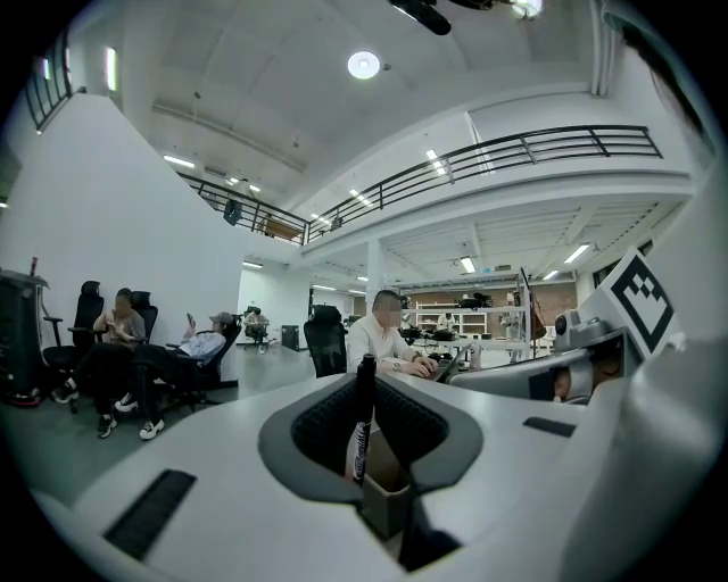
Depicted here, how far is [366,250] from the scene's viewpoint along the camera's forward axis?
350.2 cm

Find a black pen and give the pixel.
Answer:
[363,415]

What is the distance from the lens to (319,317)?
1.398 meters

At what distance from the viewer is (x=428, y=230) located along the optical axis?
7.834ft

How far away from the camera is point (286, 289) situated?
4914 millimetres

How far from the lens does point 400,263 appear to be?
4.327 metres

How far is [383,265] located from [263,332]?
3.316 m

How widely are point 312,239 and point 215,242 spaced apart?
3.023 meters

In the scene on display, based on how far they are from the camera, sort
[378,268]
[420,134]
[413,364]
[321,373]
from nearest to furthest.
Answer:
[413,364], [321,373], [378,268], [420,134]

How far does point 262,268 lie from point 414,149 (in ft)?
17.933

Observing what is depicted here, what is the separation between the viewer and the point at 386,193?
3.130 metres

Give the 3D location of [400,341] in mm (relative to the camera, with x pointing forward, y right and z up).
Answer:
(1244, 276, -391)

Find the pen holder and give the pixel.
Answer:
(387, 507)

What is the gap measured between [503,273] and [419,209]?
1434 mm

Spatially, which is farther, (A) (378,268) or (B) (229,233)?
(A) (378,268)

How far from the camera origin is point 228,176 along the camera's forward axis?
4.256 meters

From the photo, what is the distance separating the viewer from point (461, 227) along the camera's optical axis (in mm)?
2697

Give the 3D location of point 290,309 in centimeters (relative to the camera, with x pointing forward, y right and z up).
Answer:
(496.0, -223.5, -61.2)

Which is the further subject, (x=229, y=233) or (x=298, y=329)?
(x=298, y=329)
